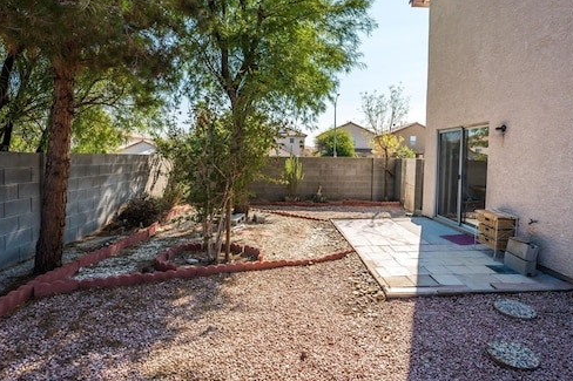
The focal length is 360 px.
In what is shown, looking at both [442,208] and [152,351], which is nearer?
[152,351]

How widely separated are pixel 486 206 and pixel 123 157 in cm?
787

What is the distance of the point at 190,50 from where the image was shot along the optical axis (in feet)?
16.6

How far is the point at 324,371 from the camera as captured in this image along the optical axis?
9.51 ft

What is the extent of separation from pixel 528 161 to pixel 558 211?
973mm

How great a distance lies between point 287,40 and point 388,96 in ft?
57.5

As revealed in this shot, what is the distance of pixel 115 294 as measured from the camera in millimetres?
4260

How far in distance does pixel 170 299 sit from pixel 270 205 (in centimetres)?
770

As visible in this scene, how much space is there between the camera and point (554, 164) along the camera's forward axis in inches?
195

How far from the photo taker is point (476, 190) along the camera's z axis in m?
7.31

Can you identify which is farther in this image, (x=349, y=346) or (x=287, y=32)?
(x=287, y=32)

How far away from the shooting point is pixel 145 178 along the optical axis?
31.6ft

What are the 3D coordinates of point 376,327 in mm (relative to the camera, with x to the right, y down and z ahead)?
(902, 1365, 3627)

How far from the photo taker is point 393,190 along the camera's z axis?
41.7ft

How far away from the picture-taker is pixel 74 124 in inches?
300

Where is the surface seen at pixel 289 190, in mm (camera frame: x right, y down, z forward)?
(110, -22, 12153)

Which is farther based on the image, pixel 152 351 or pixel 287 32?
pixel 287 32

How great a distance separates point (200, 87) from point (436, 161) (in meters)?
5.92

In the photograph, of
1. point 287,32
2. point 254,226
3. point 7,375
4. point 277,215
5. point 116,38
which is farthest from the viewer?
point 277,215

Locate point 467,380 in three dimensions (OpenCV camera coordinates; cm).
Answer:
(138, 144, 276)

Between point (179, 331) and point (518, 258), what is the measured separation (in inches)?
186

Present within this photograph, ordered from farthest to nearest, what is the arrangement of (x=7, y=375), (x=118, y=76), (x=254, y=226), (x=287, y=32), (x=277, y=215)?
(x=277, y=215), (x=254, y=226), (x=287, y=32), (x=118, y=76), (x=7, y=375)

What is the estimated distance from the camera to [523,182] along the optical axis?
18.6 ft
